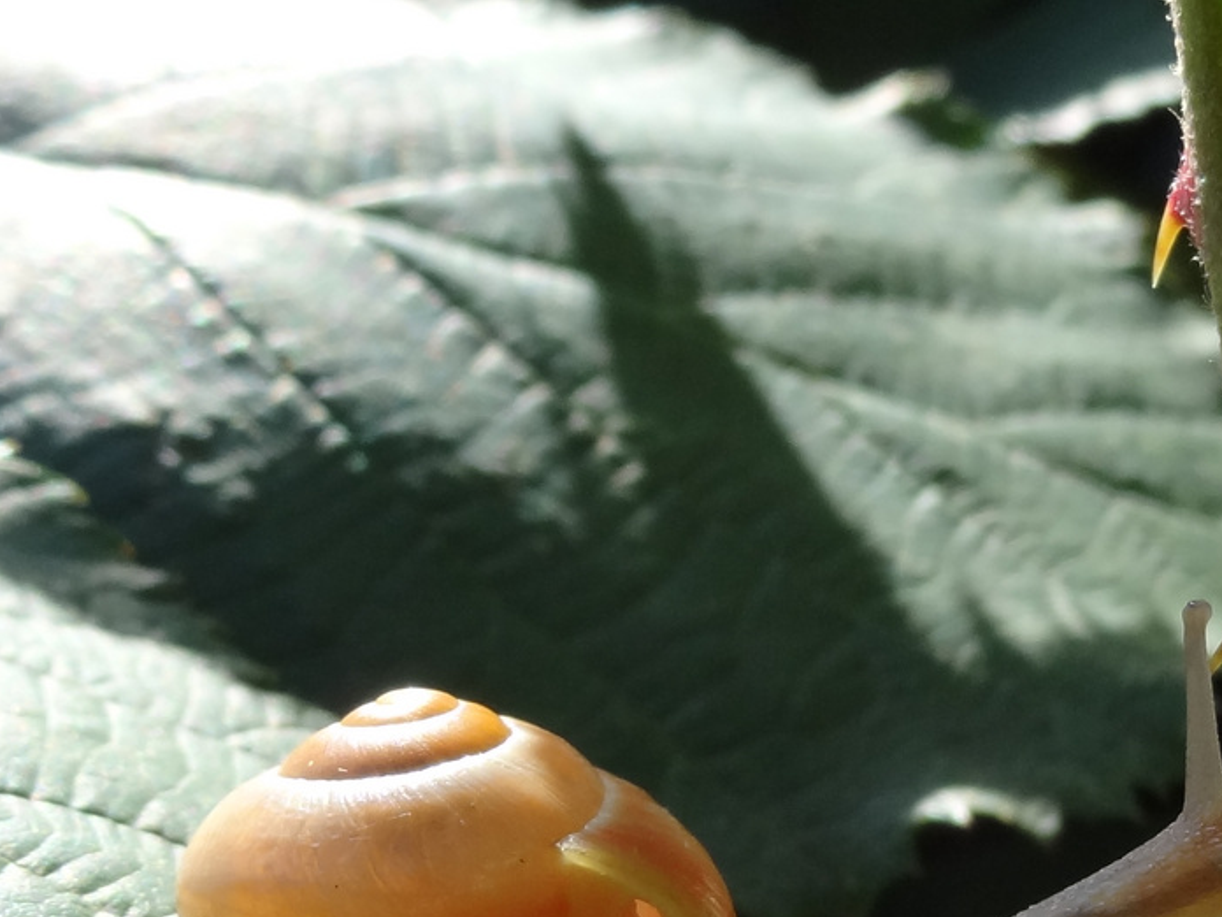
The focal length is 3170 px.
The yellow shell at [448, 879] sits 10 cm from the camera.
